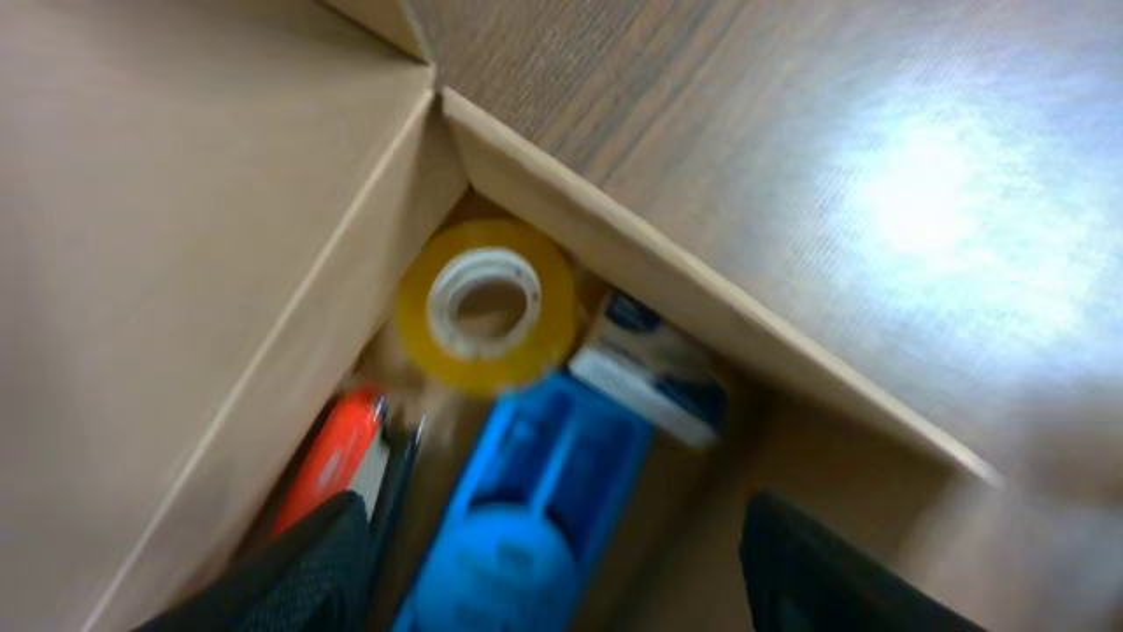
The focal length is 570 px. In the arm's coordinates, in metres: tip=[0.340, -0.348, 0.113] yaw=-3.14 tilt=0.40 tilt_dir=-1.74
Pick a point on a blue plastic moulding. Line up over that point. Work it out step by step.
Blue plastic moulding: pixel (548, 481)
Going straight down, the gripper lands at: (537, 401)
Error right in the image ~ 0.003 m
Error up in the image ~ -0.027 m
Image right, in the arm's axes = (cos(yaw), sin(yaw)) = (cos(-3.14), sin(-3.14)) = (-1.000, -0.002)
Image up, in the arm's axes = (-sin(yaw), cos(yaw)) = (0.002, -1.000)
Move = error right * image right + error up * image up = 0.003 * (-1.000, -0.002) + (-0.027) * (0.002, -1.000) = (-0.003, 0.027) m
New position = tip + move = (0.340, -0.348) + (-0.003, 0.027) = (0.337, -0.321) m
Distance to move = sqrt((-0.003)**2 + 0.027**2) = 0.027 m
Already lined up (within 0.02 m)? 0.027 >= 0.02, so no
